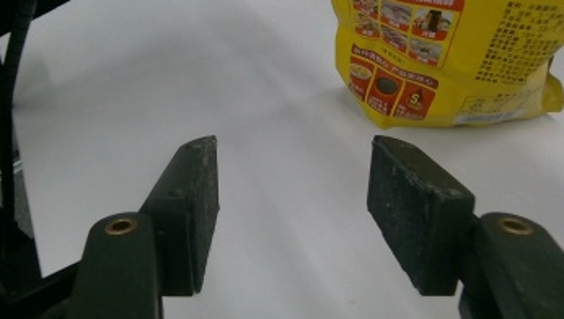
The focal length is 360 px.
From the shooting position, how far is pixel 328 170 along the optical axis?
21.4 cm

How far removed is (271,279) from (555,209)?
147mm

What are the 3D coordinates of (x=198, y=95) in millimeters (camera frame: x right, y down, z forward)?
(-63, -49, 262)

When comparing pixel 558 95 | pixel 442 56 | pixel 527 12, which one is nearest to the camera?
pixel 527 12

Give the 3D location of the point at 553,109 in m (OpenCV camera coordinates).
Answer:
(0.151, -0.028, 0.202)

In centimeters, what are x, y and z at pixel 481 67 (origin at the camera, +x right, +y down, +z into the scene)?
(8.7, -4.0, 15.7)

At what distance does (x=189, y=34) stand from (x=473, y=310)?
0.957 ft

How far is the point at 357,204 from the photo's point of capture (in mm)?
200

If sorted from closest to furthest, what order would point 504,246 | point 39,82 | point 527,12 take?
point 504,246 → point 527,12 → point 39,82

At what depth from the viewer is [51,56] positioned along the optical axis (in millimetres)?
315

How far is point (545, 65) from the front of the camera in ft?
0.534

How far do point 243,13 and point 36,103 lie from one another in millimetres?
192

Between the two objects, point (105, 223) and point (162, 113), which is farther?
point (162, 113)

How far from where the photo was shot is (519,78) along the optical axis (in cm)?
15.9

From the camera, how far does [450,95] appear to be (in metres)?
0.178

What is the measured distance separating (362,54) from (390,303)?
12.9cm

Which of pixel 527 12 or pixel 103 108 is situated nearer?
pixel 527 12

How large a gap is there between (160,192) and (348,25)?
154 millimetres

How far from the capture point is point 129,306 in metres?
0.050

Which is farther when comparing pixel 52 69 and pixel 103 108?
pixel 52 69

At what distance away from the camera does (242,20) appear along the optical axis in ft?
0.977

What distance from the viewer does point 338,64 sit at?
0.716ft
